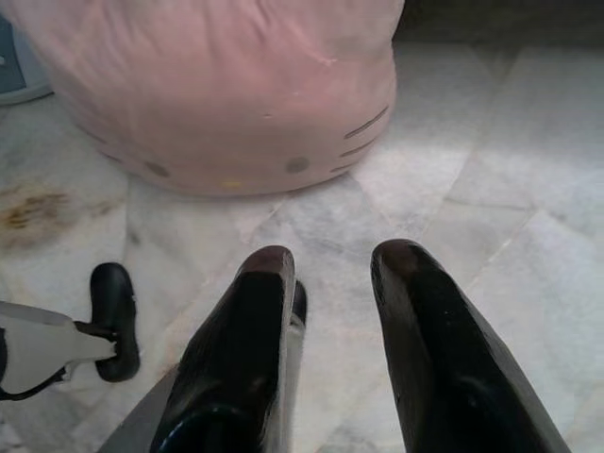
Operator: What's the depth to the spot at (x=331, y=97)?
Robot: 41.6 centimeters.
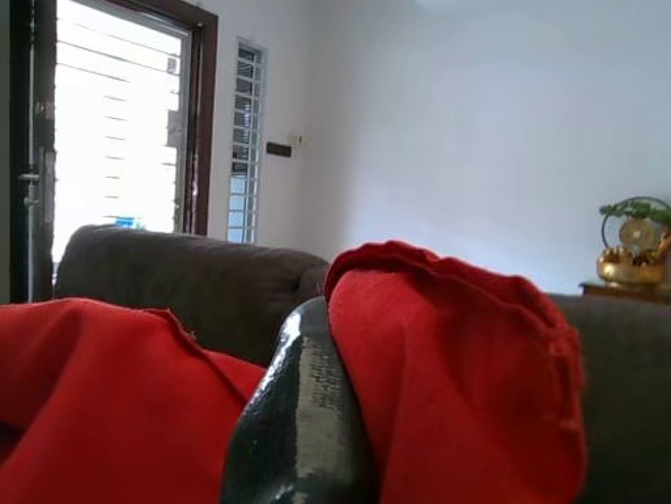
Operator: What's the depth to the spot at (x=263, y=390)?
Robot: 6.2 centimeters.
